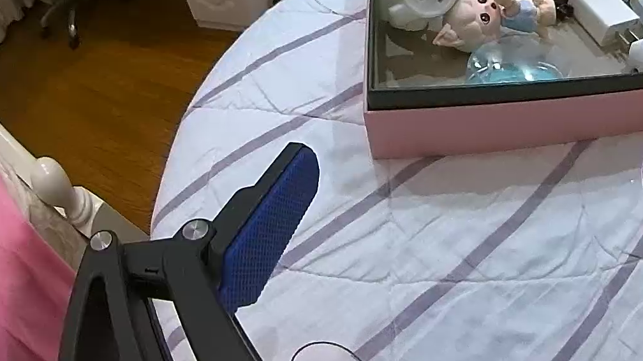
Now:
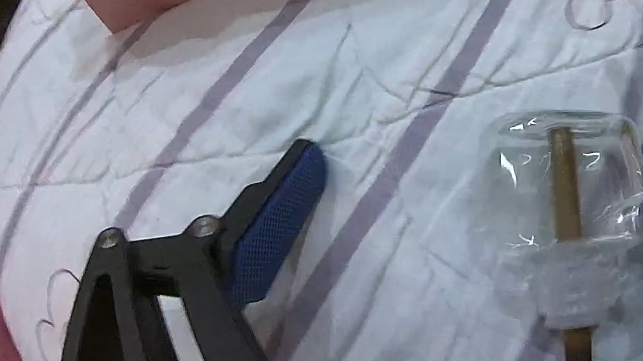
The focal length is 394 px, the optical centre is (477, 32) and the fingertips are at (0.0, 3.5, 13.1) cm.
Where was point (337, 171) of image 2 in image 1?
[577, 294]
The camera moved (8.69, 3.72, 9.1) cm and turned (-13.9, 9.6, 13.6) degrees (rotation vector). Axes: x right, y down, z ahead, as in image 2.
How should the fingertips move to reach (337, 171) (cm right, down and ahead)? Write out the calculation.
Match in image 1: (577, 294)
Lens distortion: too large to triangulate
Depth ≈ 10.5 cm
Right of the camera ≈ -4.1 cm
Down from the camera ≈ 4.1 cm
From the fingertips = (right, down, depth) - fingertips = (-4.1, 4.1, 10.5) - (0.0, 3.5, 13.1) = (-4.1, 0.6, -2.6) cm
Is that point where the fingertips would close? maybe
